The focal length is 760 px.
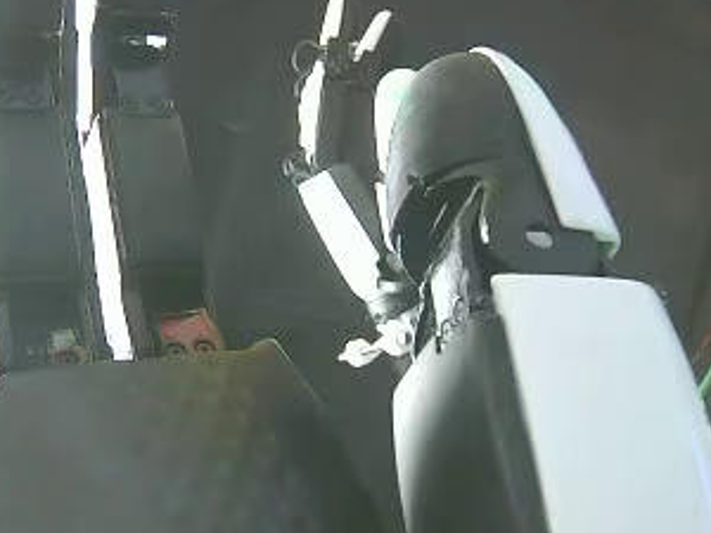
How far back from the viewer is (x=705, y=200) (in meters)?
0.996

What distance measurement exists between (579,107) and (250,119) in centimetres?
38.8

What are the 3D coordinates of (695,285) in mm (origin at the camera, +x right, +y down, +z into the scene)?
(420, 24, 1031)

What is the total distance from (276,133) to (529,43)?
0.309 meters

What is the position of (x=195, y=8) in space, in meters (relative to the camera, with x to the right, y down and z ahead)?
(-0.188, -0.305, 0.869)

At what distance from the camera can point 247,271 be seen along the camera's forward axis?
97.7 centimetres

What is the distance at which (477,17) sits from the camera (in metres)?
0.902

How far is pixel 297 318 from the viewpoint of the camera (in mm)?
1000

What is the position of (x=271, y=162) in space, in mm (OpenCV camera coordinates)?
(-106, -129, 934)

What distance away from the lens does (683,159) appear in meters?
0.974

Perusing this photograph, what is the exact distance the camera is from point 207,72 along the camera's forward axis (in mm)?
895

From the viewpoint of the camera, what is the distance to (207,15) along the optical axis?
0.874m

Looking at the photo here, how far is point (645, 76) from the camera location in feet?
3.072

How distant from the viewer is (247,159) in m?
0.931
